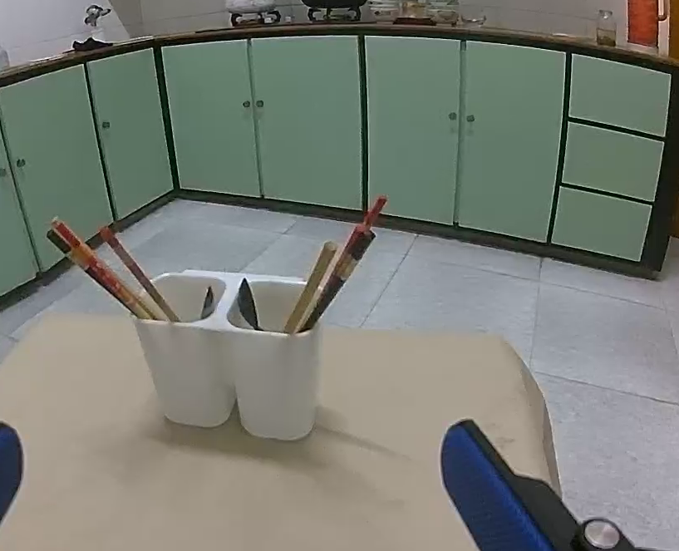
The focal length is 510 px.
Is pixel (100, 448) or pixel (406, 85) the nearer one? pixel (100, 448)
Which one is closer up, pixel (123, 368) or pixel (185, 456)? pixel (185, 456)
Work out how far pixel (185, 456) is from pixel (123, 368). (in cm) about 14.8 cm
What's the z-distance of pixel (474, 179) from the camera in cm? about 177.3 cm
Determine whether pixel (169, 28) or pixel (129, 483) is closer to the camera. pixel (129, 483)
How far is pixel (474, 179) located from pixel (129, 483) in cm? about 163.5 cm
